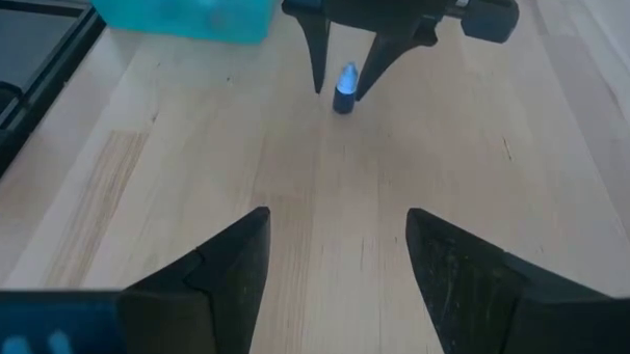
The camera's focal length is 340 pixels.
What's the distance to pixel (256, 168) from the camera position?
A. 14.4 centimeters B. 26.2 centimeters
B

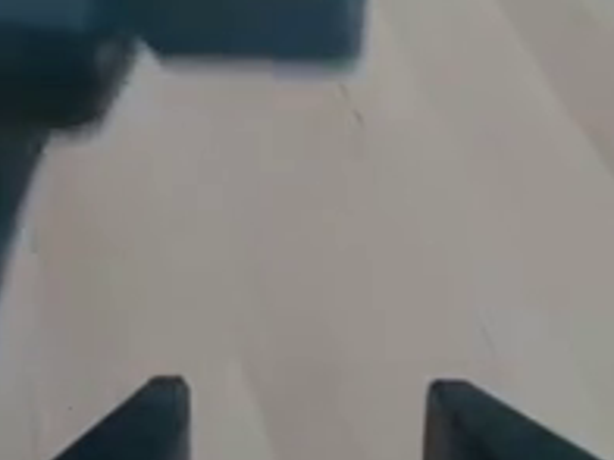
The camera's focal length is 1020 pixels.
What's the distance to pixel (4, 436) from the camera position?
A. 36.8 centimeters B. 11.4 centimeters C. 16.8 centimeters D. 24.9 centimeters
D

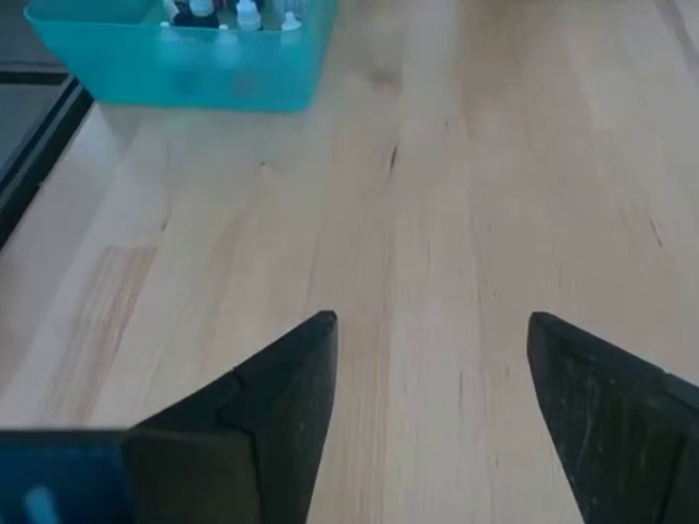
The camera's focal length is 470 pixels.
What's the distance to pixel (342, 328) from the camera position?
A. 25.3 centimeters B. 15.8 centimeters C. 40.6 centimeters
A

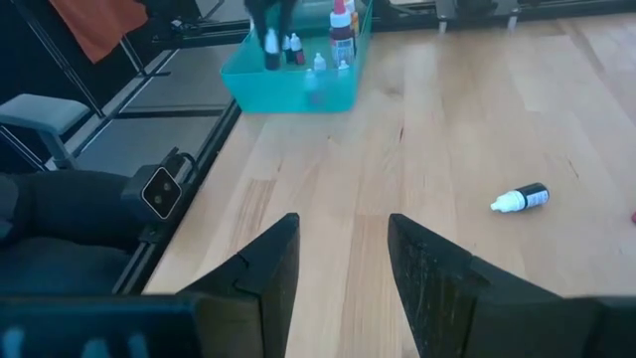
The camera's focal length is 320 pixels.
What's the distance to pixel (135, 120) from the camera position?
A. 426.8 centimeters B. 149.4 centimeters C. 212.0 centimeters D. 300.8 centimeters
C

